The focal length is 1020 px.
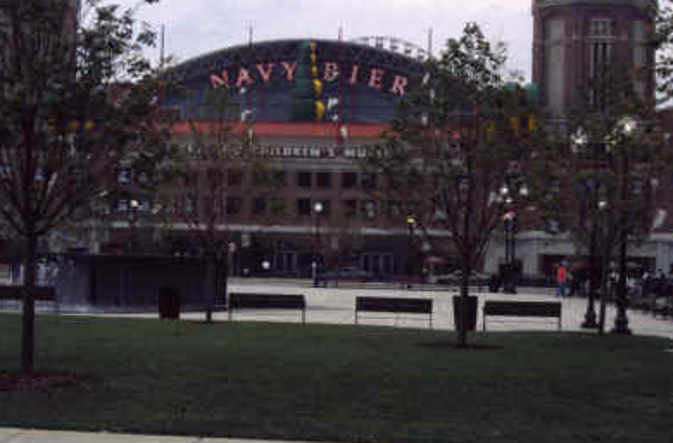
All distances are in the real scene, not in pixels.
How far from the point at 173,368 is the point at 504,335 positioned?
490 inches

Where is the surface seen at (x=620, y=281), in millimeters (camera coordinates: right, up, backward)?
(7091, -1520, -25867)

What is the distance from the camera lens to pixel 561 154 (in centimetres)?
2977

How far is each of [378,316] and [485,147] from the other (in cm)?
1474

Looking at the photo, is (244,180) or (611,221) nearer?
(611,221)

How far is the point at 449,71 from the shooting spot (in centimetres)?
2096

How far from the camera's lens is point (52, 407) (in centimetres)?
1140

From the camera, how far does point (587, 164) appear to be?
30406 mm

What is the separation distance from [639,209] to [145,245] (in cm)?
4349

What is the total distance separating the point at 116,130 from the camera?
42.8 feet

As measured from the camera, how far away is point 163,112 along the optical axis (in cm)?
1495

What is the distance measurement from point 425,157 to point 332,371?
281 inches

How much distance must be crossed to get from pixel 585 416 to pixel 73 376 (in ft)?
22.0

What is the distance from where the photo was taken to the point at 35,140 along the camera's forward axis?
12888 millimetres

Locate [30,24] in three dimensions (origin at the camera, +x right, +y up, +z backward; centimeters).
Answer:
(-390, 250, -1293)

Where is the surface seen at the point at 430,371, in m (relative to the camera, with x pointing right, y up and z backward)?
(1.46, -2.34, -15.89)

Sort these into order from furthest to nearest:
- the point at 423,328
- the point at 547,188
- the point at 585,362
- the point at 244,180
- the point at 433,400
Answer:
the point at 244,180
the point at 423,328
the point at 547,188
the point at 585,362
the point at 433,400

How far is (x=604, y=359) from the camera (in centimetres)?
1872

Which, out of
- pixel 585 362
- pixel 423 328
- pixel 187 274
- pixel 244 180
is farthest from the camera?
pixel 244 180

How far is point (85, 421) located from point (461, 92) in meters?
12.4

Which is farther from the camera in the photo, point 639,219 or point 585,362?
point 639,219

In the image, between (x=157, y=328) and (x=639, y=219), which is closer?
(x=157, y=328)

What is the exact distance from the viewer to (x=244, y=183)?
46.0m
